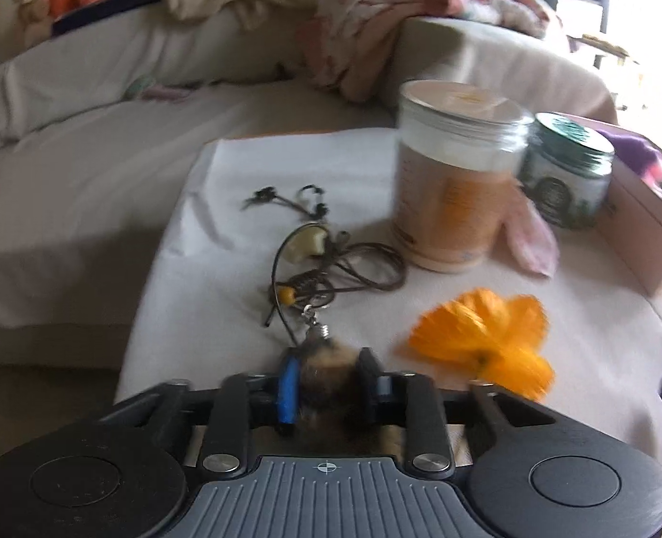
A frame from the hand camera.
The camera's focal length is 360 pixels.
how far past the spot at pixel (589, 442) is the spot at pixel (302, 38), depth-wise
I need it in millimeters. Around 699 mm
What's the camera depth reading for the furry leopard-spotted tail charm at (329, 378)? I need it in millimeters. Around 122 mm
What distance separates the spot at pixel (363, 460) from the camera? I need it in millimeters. Around 62 mm
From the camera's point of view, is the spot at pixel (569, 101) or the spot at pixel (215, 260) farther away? The spot at pixel (569, 101)
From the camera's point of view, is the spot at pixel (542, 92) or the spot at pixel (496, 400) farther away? The spot at pixel (542, 92)
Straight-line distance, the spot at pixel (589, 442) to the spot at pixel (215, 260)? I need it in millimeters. Around 225 mm
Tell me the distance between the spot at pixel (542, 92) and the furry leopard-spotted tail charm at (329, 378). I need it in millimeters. Around 442 mm
